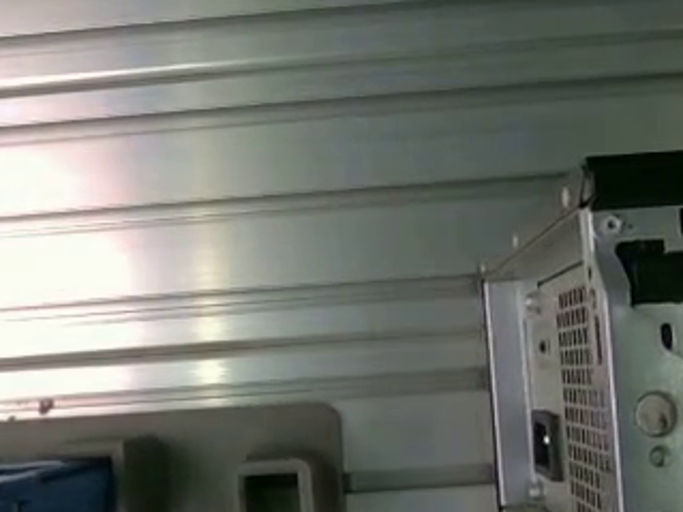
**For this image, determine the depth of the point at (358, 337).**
approximately 356 mm

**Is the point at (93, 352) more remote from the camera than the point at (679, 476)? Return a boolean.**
true

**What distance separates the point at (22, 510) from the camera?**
approximately 228 mm

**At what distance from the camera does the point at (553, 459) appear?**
approximately 292 mm

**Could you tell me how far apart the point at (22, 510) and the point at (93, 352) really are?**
approximately 134 mm

